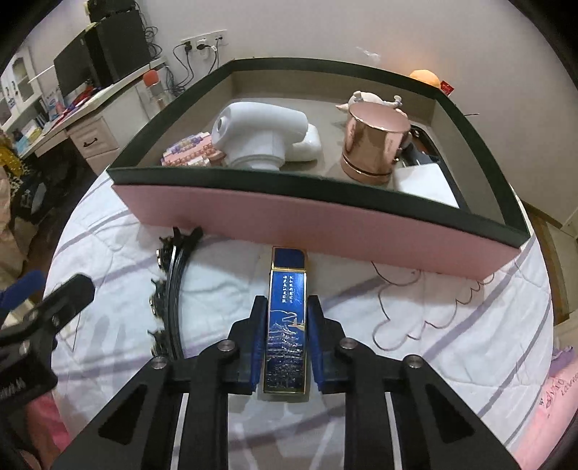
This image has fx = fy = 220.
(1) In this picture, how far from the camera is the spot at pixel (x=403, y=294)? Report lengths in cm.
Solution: 12.2 cm
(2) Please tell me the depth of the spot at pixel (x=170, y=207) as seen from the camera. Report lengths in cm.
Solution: 12.8 cm
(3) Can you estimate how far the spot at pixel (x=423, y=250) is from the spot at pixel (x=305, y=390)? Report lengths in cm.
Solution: 10.1 cm
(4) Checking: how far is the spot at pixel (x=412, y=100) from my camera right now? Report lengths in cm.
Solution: 20.7 cm
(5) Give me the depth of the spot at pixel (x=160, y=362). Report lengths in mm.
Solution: 65 mm
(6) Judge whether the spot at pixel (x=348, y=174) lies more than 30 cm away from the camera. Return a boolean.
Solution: false
